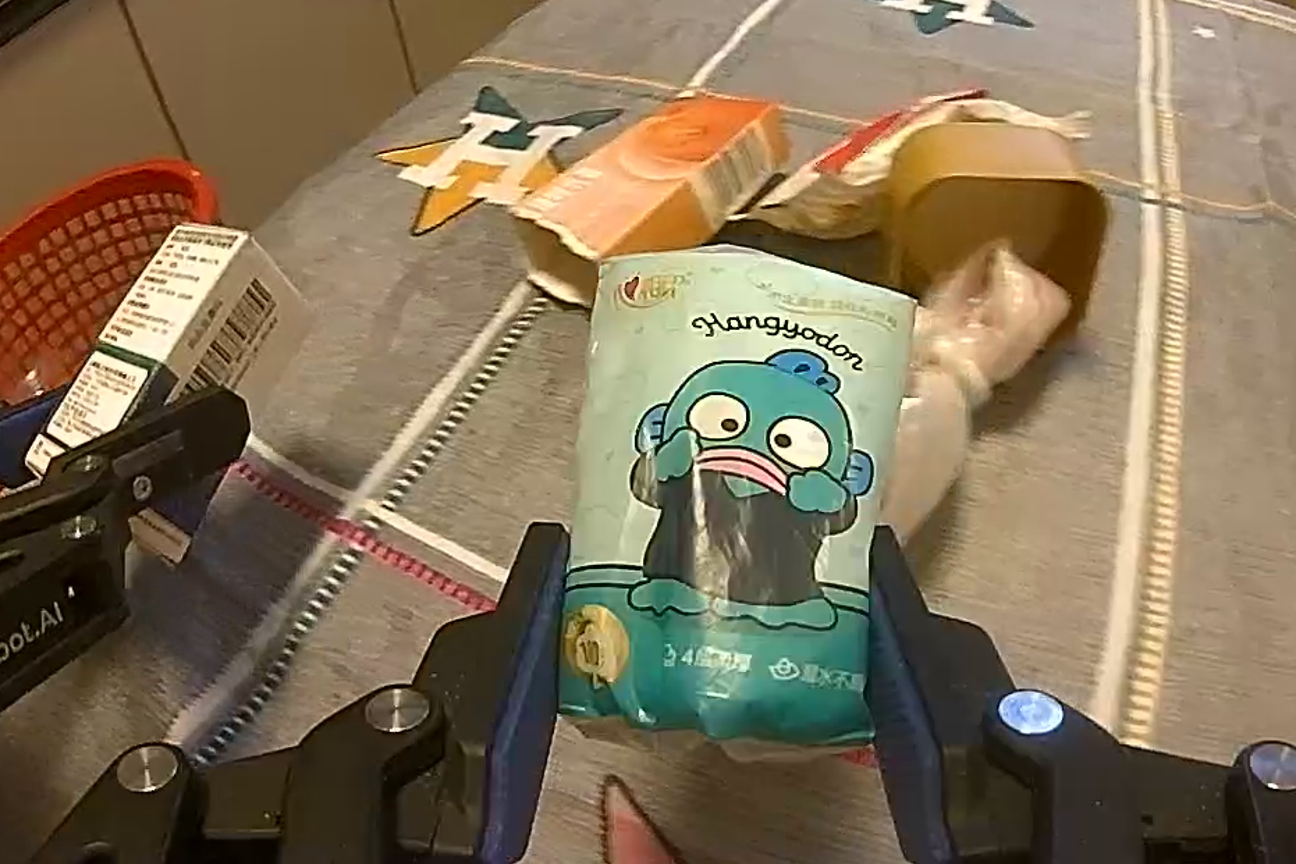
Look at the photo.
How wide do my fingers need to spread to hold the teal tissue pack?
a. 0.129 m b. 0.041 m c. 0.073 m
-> b
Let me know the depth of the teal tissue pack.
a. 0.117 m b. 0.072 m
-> a
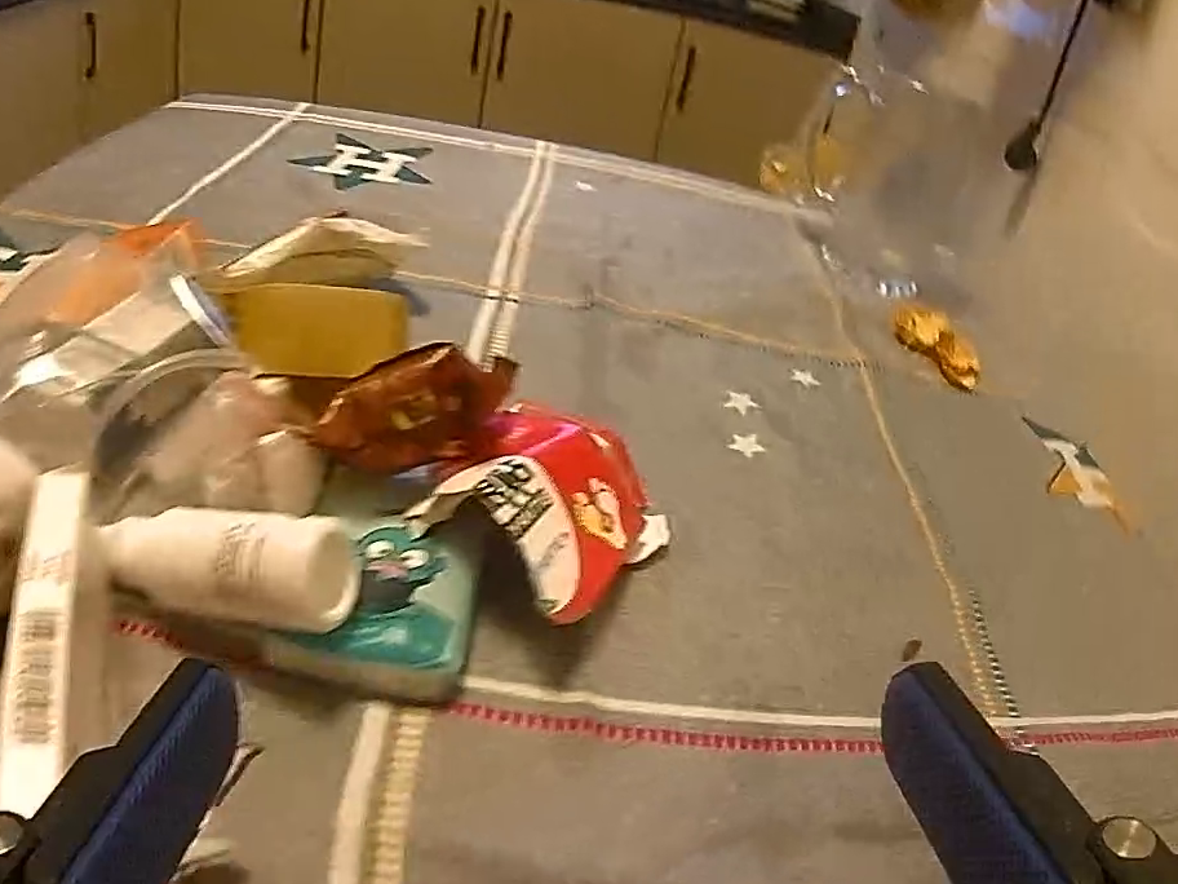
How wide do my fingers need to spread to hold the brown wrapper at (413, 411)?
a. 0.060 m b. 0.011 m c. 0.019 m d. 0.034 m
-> d
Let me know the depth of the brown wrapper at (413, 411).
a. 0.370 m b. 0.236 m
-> b
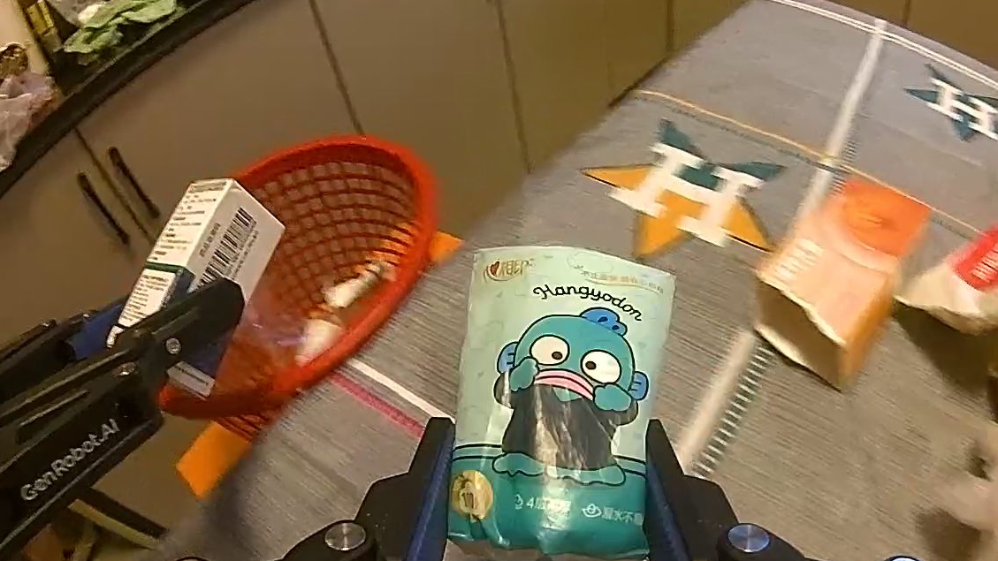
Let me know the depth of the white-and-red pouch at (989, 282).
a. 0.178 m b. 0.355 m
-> a
